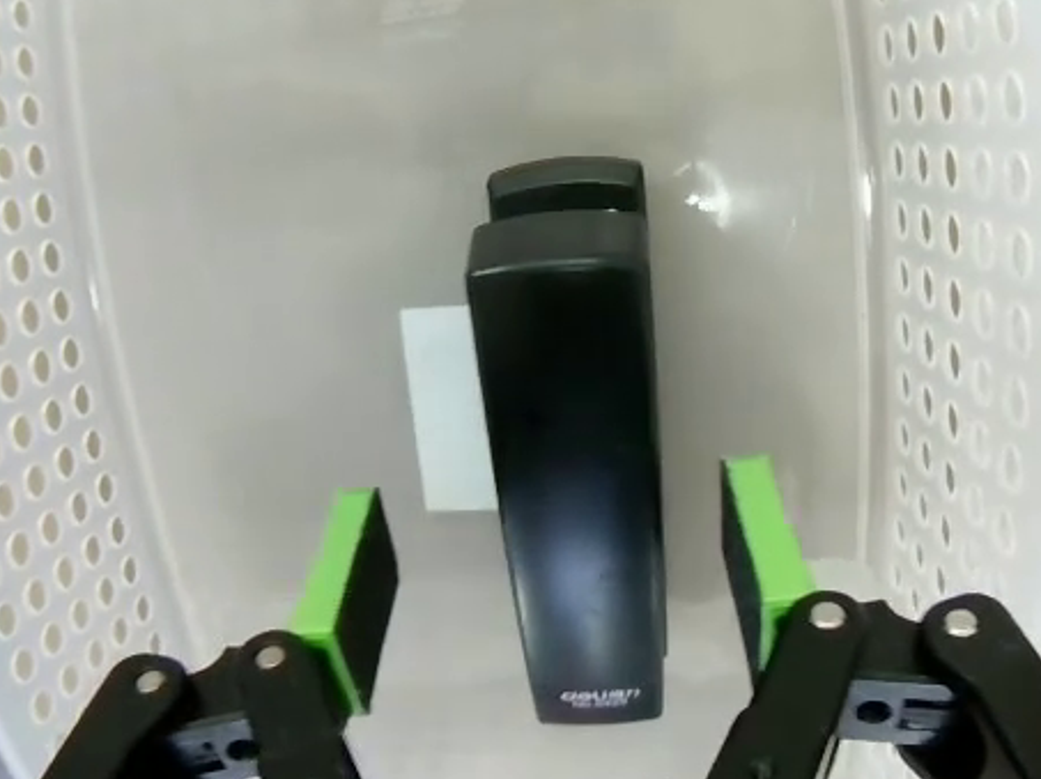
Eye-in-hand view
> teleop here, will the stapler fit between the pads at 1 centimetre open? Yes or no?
no
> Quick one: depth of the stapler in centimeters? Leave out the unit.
13.5
